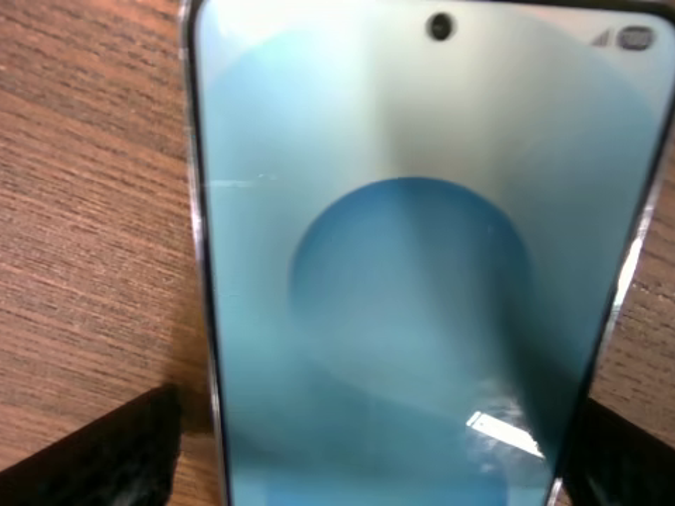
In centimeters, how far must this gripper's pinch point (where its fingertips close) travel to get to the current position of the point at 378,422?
0.8

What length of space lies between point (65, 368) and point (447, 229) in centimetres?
8.2

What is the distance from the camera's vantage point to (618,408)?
92 mm

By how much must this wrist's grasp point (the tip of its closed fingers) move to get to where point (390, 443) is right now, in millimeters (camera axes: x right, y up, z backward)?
(3, -3, 6)

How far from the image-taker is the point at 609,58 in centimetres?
6.4

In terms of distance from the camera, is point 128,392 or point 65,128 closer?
point 65,128

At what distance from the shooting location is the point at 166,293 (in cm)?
8.9

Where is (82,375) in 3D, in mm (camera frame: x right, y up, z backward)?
(-53, -25, -98)

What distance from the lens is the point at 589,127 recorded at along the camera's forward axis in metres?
0.067

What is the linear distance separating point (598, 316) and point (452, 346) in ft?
0.091

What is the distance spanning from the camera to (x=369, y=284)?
0.253 feet

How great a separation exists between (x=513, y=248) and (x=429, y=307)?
0.017 metres

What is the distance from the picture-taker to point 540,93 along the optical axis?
0.066 m

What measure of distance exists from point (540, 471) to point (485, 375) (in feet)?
0.092

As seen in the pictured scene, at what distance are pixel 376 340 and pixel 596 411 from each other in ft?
0.143

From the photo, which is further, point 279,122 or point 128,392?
point 128,392

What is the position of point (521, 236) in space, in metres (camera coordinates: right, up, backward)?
(0.030, 0.003, -0.073)

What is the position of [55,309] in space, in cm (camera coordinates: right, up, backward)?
(-5.4, -1.1, -9.2)

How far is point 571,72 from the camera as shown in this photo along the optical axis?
65 mm

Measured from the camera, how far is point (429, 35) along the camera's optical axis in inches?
2.50

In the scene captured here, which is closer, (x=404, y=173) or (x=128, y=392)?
(x=404, y=173)

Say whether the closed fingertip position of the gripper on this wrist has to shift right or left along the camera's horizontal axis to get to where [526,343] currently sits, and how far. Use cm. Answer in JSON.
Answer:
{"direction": "right", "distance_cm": 2.7}

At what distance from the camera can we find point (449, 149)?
69 mm
